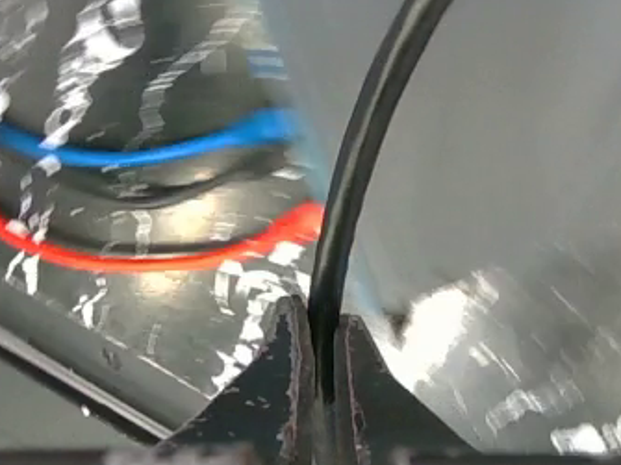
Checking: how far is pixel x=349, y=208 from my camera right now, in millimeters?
121 millimeters

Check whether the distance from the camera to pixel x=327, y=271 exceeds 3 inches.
yes

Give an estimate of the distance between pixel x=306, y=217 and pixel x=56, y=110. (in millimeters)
130 millimeters

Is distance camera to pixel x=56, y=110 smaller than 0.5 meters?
yes

